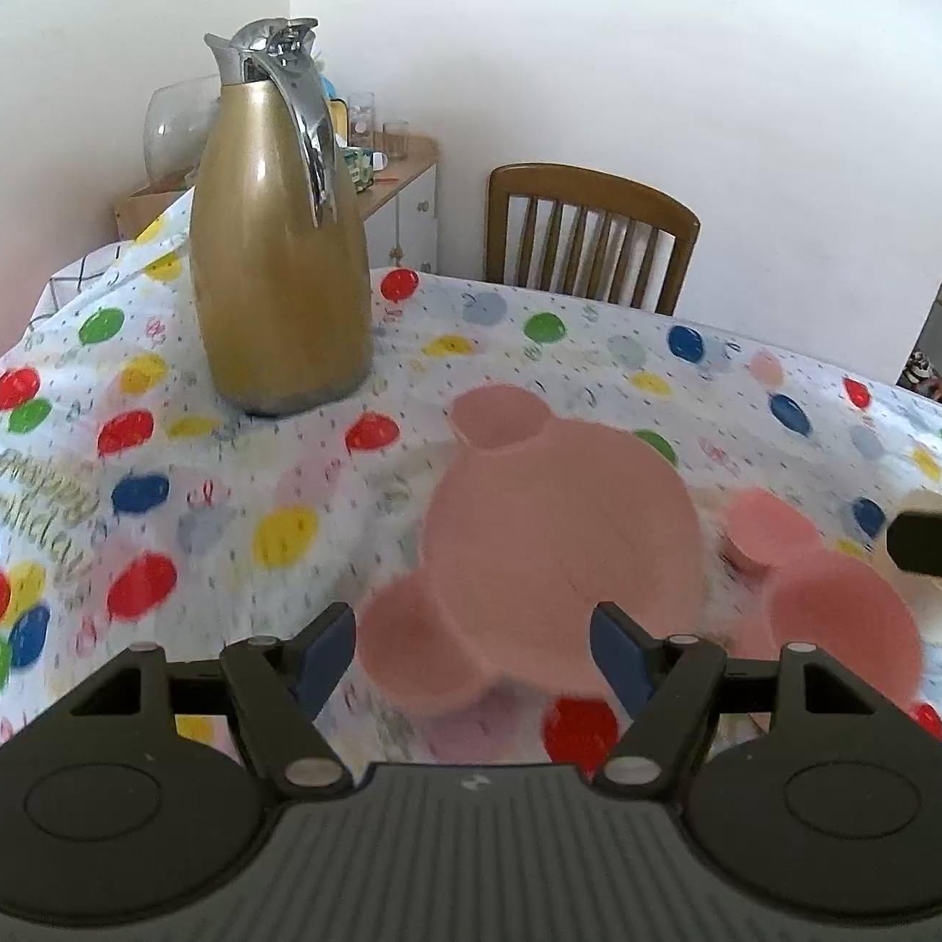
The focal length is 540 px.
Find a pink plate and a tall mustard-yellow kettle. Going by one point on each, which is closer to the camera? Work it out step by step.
Pink plate: at (550, 518), depth: about 34.2 cm
Tall mustard-yellow kettle: at (276, 224), depth: about 30.5 cm
Depths: 30.5 < 34.2
Closer to the camera: tall mustard-yellow kettle
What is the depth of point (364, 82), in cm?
93.5
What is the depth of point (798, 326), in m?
1.128
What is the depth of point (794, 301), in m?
1.088
